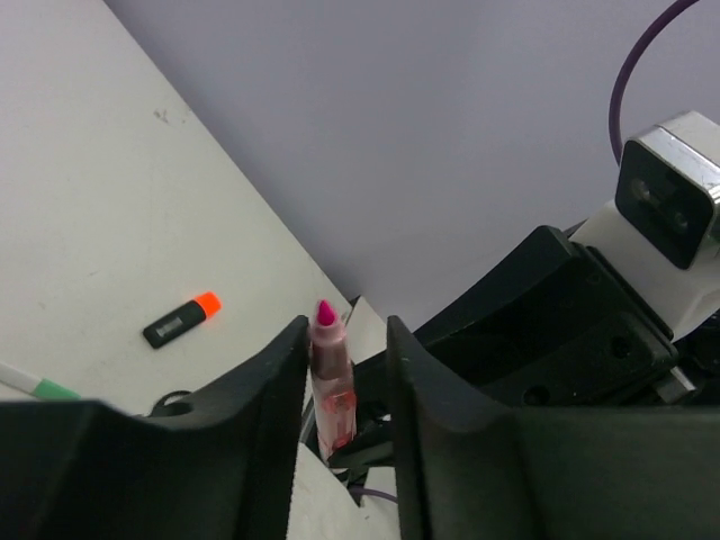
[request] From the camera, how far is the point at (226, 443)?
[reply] around 6.7 cm
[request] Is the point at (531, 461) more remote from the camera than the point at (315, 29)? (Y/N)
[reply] N
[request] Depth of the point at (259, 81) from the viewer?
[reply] around 75.7 cm
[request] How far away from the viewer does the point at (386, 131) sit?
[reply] around 74.8 cm
